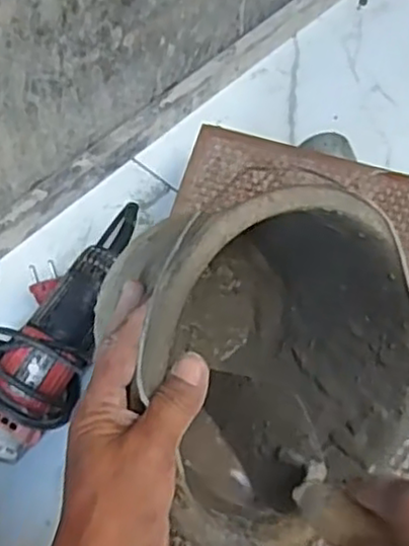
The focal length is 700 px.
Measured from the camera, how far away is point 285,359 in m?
0.577

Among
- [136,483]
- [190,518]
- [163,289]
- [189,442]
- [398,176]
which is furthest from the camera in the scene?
[398,176]

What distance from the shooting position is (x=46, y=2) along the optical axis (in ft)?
2.093

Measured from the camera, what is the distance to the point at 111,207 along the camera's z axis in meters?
0.802

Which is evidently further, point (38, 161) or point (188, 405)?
point (38, 161)

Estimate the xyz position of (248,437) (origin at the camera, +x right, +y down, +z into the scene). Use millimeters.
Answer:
(31, 113, 489)

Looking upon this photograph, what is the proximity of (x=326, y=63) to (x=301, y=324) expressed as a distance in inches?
19.21

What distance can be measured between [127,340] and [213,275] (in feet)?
0.686

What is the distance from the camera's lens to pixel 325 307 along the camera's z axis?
1.767 feet

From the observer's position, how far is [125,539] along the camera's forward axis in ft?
1.071

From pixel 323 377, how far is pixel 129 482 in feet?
0.840

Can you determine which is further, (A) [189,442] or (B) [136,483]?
(A) [189,442]

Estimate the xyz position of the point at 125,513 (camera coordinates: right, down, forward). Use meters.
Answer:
(-0.037, 0.111, 0.328)

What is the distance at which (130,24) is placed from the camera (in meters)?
0.741

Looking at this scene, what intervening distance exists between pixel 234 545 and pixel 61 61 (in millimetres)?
487

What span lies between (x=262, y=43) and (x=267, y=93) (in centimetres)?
8.1

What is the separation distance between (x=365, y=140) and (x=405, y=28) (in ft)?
0.763

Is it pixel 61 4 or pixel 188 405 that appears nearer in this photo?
pixel 188 405

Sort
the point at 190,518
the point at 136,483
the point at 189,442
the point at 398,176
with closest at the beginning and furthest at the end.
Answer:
the point at 136,483 → the point at 190,518 → the point at 189,442 → the point at 398,176

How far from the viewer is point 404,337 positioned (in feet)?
1.601

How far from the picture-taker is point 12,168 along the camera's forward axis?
0.737 metres

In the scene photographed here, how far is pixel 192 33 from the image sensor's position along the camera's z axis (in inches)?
32.88

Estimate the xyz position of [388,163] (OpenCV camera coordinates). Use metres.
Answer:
(0.217, -0.129, 0.822)
